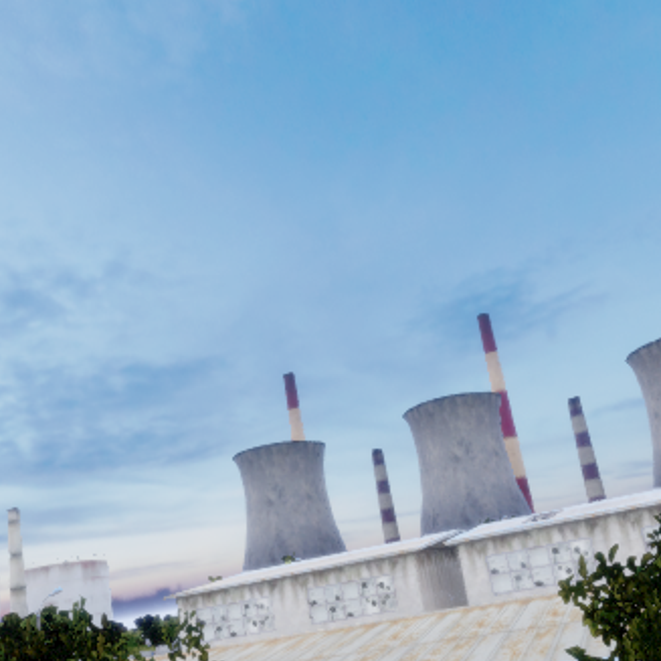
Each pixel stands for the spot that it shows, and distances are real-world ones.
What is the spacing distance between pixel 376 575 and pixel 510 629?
2274 cm

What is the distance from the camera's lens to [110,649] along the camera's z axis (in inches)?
378

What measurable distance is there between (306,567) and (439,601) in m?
8.38

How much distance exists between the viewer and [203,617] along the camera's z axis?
1630 inches

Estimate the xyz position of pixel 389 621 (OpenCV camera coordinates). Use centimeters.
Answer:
(170, 846, 1719)

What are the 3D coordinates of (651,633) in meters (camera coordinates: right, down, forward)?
(2.60, 2.47, 4.59)

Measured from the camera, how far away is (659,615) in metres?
4.69

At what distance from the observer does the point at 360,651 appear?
1439 cm

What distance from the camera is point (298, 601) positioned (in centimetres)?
3630

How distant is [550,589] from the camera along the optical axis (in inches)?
1177

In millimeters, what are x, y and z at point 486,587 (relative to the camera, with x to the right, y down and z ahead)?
(8262, 13797, 31467)

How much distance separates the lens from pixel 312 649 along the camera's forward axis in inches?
627

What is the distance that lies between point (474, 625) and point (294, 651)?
5.08m

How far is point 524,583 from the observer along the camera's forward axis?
43.3m

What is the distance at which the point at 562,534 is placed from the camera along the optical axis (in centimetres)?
3044
